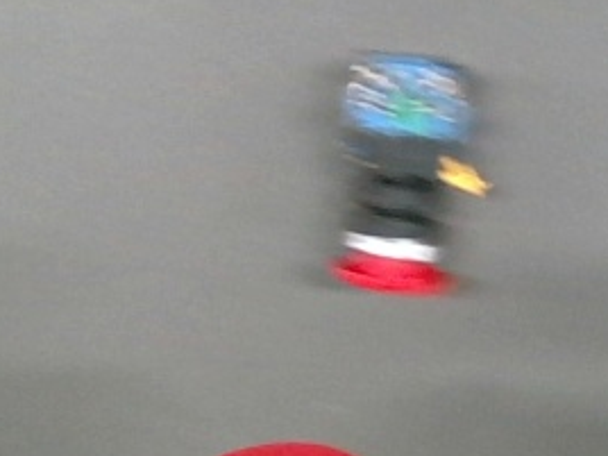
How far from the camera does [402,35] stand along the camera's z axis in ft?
1.001

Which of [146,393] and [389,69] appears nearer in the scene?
[389,69]

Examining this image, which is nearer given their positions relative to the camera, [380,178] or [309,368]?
[380,178]

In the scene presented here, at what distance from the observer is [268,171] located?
0.320 meters

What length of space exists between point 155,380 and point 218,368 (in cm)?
2.6

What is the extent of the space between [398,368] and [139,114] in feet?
0.439

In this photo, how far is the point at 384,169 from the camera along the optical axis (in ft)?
0.943

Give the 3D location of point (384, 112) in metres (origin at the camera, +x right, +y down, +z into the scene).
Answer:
(0.026, -0.037, 0.284)

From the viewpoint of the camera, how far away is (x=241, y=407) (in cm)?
34.0

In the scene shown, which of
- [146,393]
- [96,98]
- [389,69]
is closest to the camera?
[389,69]

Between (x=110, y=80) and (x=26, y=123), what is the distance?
0.118 ft

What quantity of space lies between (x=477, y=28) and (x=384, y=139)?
55 mm

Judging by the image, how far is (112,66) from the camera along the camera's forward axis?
0.317 metres

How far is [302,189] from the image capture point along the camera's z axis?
32.0cm

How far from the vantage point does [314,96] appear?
313 millimetres

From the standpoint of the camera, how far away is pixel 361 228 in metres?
0.294

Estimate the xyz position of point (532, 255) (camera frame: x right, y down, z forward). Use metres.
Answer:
(0.082, 0.010, 0.317)

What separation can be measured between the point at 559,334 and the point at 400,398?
64 mm

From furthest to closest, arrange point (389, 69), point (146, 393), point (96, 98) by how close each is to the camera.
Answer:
point (146, 393), point (96, 98), point (389, 69)

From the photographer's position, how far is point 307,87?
1.024ft

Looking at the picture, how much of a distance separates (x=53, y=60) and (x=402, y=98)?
0.420ft

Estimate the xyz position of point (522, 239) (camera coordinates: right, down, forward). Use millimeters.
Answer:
(79, 4, 316)
